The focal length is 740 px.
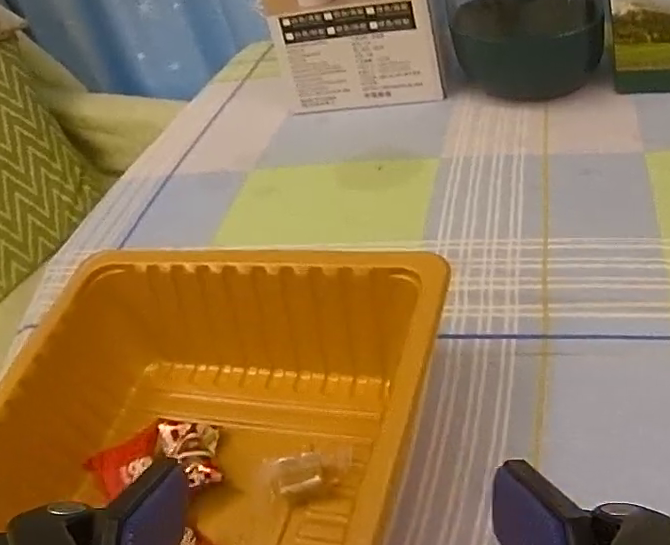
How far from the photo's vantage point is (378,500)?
261 mm

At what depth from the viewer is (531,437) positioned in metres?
0.341

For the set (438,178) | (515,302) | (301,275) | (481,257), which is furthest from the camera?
(438,178)

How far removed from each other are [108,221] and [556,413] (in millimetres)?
382

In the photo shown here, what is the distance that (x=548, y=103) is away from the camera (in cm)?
56.3

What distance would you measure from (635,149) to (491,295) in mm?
174

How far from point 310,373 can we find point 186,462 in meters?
0.087

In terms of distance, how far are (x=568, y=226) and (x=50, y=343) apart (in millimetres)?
311

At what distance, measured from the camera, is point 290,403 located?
0.392 m

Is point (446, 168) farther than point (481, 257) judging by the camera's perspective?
Yes

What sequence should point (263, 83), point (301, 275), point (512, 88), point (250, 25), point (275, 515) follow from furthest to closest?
point (250, 25) → point (263, 83) → point (512, 88) → point (301, 275) → point (275, 515)

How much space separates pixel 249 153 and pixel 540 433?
0.358 m

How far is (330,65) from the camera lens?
0.605 metres

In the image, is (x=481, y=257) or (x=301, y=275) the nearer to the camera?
(x=301, y=275)

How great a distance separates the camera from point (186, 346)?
424 mm

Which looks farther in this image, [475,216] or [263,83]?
[263,83]

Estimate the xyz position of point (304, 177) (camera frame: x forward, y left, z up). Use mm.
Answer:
(559, 23, 71)

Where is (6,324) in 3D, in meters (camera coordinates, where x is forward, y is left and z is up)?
(1.086, 0.511, -0.078)

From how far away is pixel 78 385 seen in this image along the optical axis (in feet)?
1.283

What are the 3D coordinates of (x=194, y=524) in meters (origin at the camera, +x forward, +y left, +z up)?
(0.346, 0.069, -0.122)

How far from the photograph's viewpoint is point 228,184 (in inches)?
22.69

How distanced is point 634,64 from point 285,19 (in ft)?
0.921

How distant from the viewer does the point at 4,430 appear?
1.127 ft
